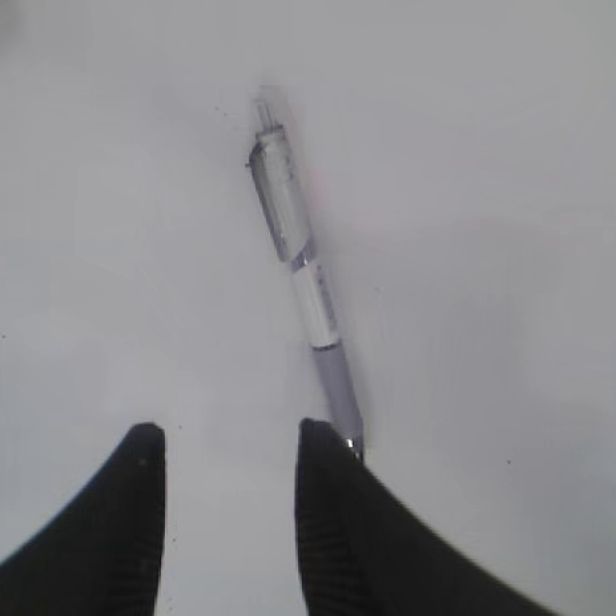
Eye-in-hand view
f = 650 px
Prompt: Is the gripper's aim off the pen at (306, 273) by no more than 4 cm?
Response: yes

